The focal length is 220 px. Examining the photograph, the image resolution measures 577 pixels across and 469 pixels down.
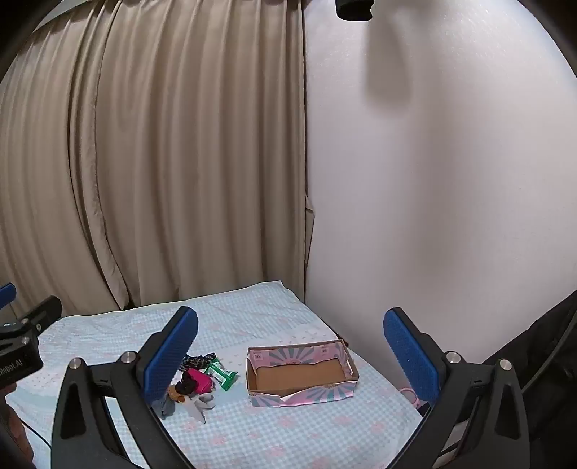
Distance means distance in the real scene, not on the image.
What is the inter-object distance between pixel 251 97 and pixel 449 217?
917mm

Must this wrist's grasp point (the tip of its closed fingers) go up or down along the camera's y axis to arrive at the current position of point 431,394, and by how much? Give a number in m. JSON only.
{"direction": "down", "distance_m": 0.020}

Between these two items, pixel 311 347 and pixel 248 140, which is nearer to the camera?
pixel 311 347

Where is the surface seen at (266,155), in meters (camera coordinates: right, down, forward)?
(-0.102, -0.433, 1.019)

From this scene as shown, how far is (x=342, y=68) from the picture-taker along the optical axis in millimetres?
664

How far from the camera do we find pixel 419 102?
445 millimetres

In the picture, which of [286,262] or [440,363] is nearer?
[440,363]

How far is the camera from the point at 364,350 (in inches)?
33.41

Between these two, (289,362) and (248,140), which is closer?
(289,362)

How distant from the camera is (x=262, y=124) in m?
0.935

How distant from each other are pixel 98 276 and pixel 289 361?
0.990 m

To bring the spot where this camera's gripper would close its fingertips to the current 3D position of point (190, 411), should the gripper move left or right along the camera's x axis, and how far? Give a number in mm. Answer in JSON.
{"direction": "left", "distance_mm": 273}

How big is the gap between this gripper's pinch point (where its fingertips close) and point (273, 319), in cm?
81.2

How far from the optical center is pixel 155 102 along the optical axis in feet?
2.301

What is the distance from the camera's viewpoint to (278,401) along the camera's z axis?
1.584ft

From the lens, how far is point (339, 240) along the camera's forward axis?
93.0 cm

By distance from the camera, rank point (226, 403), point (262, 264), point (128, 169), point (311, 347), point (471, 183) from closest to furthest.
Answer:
point (471, 183) < point (226, 403) < point (311, 347) < point (128, 169) < point (262, 264)

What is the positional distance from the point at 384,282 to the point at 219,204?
77.5 cm

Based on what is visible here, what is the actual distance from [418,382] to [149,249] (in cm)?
111.3

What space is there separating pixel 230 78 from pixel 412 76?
2.492 ft

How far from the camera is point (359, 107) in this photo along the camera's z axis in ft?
2.174

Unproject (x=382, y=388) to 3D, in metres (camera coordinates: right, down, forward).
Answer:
(0.289, 0.437, 0.518)

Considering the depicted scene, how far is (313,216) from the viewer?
109.0cm

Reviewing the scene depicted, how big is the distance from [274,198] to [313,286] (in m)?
0.514

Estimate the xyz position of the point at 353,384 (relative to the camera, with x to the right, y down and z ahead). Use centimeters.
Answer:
(17.9, 37.9, 49.4)

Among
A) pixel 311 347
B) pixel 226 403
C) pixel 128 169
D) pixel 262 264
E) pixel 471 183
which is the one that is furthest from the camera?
pixel 262 264

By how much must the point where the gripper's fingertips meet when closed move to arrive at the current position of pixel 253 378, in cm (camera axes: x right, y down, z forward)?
(-10.1, 36.3, 43.4)
